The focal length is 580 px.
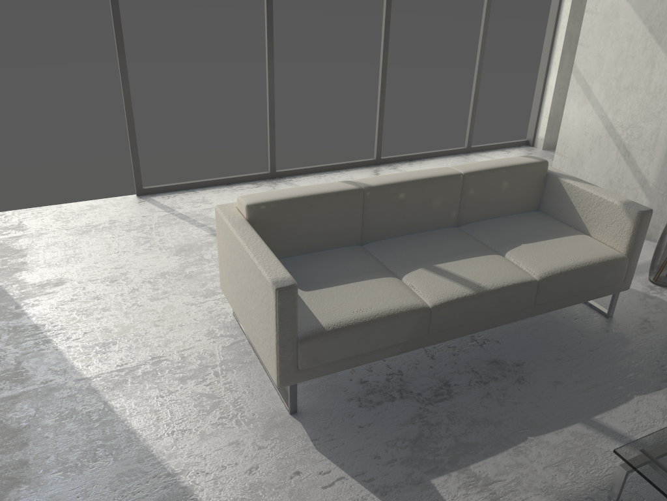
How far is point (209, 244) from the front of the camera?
356 centimetres

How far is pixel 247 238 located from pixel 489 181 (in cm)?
136

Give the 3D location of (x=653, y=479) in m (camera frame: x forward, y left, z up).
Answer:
(1.79, -0.99, -0.71)

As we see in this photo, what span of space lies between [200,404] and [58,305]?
109 centimetres

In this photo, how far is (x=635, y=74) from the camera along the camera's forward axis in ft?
12.1

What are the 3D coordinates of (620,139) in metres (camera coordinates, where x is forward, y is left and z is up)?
(3.88, -1.93, 0.74)

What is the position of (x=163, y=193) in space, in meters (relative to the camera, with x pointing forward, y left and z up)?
(4.27, 1.26, 0.42)

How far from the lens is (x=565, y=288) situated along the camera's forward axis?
2.63m

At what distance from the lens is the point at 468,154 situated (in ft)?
17.5

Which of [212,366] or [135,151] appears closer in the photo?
[212,366]

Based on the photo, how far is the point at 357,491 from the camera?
1.95 meters

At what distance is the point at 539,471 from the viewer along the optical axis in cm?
205

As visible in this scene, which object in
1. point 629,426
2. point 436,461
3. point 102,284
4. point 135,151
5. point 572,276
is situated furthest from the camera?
point 135,151

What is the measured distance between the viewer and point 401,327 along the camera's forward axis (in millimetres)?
2280

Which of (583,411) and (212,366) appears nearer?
(583,411)

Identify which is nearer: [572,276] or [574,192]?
[572,276]

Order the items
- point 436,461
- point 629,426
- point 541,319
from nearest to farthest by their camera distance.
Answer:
point 436,461, point 629,426, point 541,319

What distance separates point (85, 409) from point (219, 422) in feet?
1.75

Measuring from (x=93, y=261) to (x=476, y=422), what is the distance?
7.53ft

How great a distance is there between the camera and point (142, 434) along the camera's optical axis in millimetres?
2152

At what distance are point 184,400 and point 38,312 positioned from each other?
40.9 inches

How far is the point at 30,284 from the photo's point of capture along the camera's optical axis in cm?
307

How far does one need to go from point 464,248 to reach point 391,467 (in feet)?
3.72
